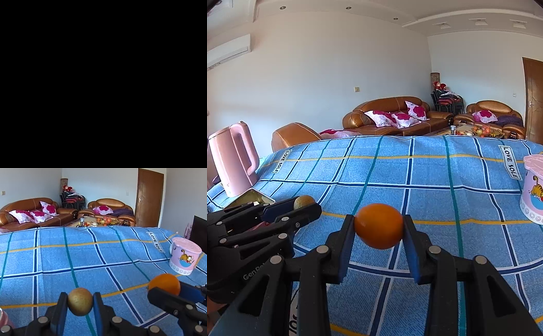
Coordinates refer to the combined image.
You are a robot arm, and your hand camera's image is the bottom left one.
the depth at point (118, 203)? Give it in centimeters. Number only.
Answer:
359.7
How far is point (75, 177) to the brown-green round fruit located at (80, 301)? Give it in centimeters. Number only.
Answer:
460.2
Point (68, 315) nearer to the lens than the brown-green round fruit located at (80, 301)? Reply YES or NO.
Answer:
NO.
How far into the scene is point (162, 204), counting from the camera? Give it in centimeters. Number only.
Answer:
375.8
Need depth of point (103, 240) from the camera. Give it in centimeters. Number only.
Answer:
35.4
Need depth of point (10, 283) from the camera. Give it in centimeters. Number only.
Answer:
18.6
